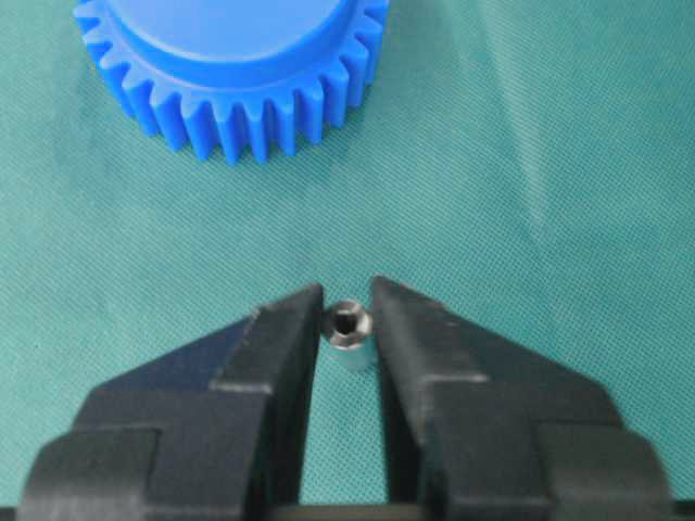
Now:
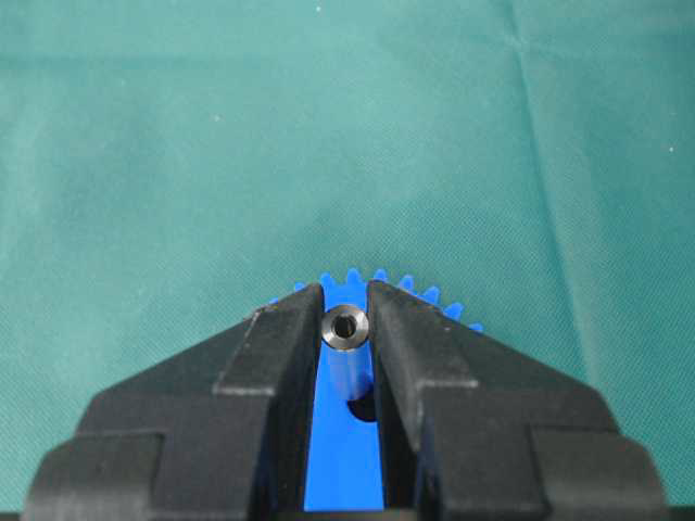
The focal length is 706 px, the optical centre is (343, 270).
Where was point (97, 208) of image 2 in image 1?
out of view
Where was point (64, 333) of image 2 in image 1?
out of view
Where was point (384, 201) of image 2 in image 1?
out of view
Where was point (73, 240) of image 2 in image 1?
out of view
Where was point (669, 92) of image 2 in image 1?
out of view
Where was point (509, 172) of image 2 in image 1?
out of view
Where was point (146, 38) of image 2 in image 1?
out of view
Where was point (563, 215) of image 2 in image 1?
out of view
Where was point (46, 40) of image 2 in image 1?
out of view
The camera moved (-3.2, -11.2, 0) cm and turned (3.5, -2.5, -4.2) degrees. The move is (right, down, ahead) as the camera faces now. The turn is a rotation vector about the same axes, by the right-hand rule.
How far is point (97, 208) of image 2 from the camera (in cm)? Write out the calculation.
In image 1: out of view, so can't triangulate
Depth by eye ~ 22.2 cm
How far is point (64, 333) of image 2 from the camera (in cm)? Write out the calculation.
In image 1: out of view, so can't triangulate
Depth by eye ~ 21.3 cm
